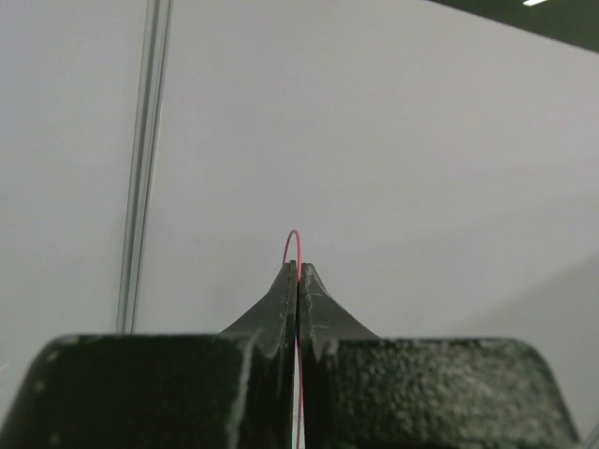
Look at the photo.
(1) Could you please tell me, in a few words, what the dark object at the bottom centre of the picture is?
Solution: A black robot gripper
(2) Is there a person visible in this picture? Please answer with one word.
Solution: No
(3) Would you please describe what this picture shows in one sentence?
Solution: A black gripper with a thin red strand looped up between its fingertips is seen in front of a plain, pale grey panelled surface with a vertical metallic strip on the left.
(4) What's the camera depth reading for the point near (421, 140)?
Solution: 68.4 cm.
